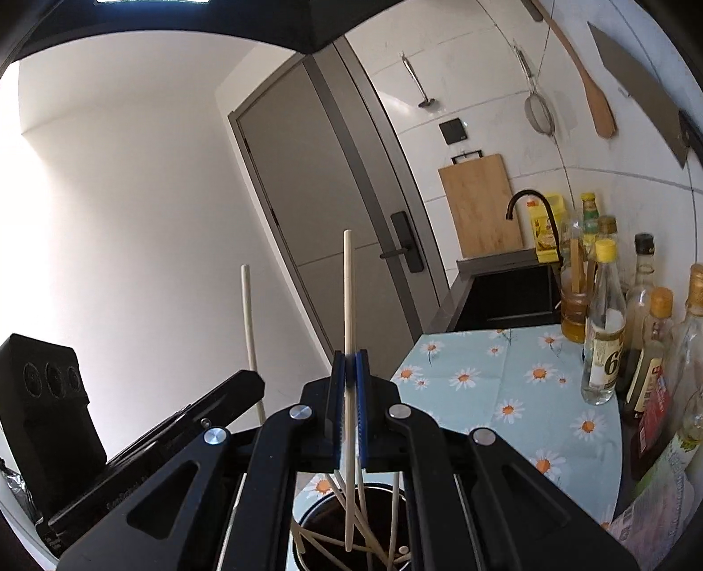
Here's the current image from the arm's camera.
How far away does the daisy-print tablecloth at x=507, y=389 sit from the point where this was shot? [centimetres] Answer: Roughly 40.9 cm.
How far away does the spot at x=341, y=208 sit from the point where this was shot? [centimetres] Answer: Roughly 130.9 cm.
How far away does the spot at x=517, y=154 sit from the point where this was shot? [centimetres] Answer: Roughly 76.7 cm.
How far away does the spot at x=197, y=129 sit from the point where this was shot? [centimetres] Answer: Roughly 126.9 cm.
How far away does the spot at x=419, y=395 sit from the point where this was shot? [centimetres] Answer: Roughly 50.2 cm.
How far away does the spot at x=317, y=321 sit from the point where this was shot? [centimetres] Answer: Roughly 174.1 cm.
